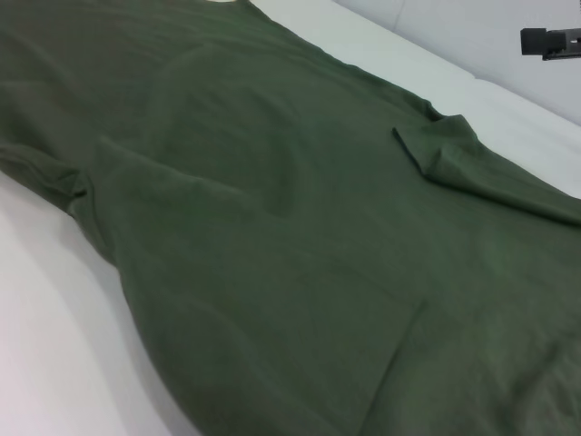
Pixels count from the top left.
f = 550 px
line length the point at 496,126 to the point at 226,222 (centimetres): 50.2
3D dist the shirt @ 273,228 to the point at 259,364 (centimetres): 11.6
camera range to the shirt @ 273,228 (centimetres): 34.1
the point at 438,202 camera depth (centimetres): 45.7
